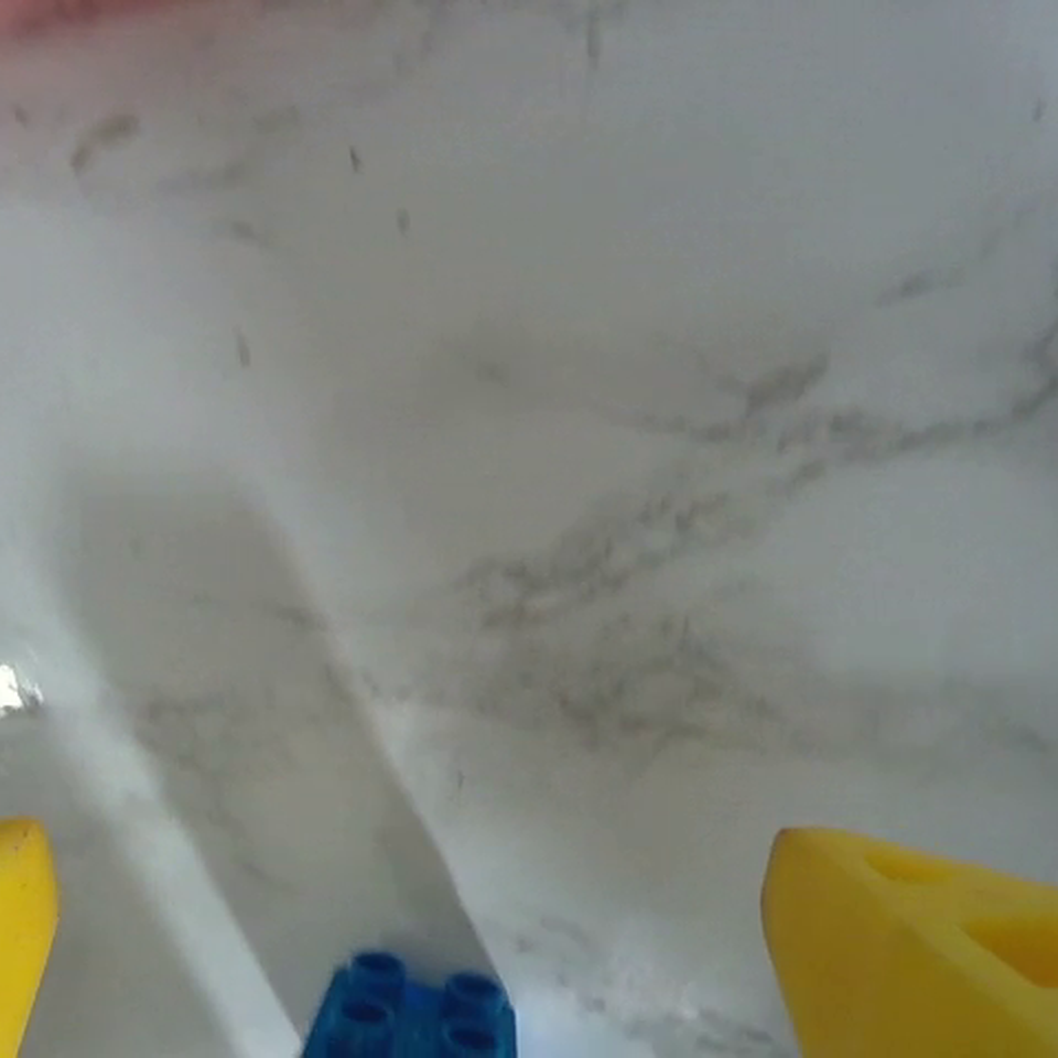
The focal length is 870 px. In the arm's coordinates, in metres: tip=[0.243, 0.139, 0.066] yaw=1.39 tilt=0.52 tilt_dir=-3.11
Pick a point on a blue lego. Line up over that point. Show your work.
Blue lego: at (378, 1012)
Spot straight below the gripper: (452, 771)
Gap right in the image ≈ -0.010 m
Gap up in the image ≈ -0.032 m
Image right, in the arm's axes = (cos(yaw), sin(yaw)) = (cos(1.39), sin(1.39)) = (0.180, 0.984)
Image up, in the arm's axes = (-sin(yaw), cos(yaw)) = (-0.984, 0.180)
Move = gap right × image right + gap up × image up = -0.010 × (0.180, 0.984) + (-0.032) × (-0.984, 0.180) = (0.030, -0.016) m
Goal = tip + move = (0.243, 0.139) + (0.030, -0.016) = (0.273, 0.123) m
Length of the move = √(0.030² + (-0.016)²) = 0.034 m
Lined up before the move (within 0.02 m)? 0.034 ≥ 0.02, so no
